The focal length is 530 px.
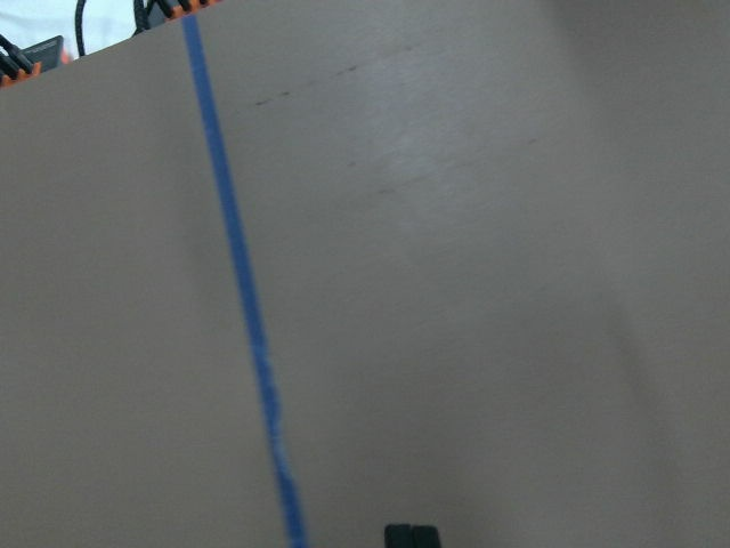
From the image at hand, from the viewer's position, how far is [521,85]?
0.976 feet

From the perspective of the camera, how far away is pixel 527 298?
0.905ft

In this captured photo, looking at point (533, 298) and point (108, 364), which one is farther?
point (108, 364)

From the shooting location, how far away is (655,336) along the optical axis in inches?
10.36

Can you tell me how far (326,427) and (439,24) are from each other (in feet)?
0.789

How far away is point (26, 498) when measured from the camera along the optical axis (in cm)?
29.8

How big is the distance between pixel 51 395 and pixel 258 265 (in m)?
0.144

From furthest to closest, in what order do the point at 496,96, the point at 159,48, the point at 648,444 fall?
the point at 159,48 → the point at 496,96 → the point at 648,444

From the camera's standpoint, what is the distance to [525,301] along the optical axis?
0.905 ft

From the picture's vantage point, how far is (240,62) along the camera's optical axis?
330 millimetres

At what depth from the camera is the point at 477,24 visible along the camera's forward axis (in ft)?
1.013

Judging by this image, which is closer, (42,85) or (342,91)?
(342,91)

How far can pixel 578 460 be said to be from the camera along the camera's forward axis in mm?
259

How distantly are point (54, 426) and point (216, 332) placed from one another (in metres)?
0.110

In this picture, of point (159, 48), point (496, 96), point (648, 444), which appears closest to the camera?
point (648, 444)

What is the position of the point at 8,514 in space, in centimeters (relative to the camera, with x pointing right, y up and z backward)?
(-20.4, -13.8, -29.8)

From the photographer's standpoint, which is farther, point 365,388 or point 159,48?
point 159,48

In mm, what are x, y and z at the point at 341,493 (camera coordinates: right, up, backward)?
(-13, -115, -273)

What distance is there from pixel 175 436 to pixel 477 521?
0.167 metres

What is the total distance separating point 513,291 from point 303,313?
0.375 ft

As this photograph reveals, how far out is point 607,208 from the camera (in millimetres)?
277

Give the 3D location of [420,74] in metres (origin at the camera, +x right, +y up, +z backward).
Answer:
(0.032, 0.116, -0.309)

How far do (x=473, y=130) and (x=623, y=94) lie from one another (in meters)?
0.082
